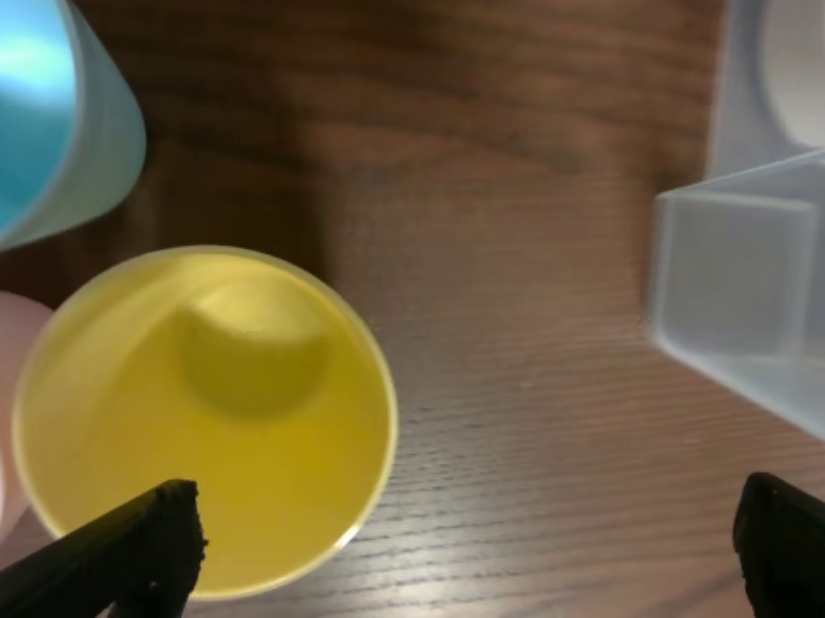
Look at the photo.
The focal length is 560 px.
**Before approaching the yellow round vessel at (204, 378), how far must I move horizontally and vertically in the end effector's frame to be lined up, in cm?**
The sideways and vertical offset from the gripper's axis to the yellow round vessel at (204, 378) is 8.6 centimeters left and 3.5 centimeters down.

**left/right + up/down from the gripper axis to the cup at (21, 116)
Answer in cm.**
The alignment correction needed for the cup at (21, 116) in the end effector's frame is 13.4 centimeters left and 5.0 centimeters up.

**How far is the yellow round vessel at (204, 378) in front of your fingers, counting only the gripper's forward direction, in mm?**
Around 92 millimeters forward.

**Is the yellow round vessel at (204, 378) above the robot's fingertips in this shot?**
Yes.

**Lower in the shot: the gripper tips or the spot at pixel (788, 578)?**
The spot at pixel (788, 578) is lower in the shot.

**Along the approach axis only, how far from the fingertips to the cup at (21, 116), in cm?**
I'd say 10.9 centimeters.

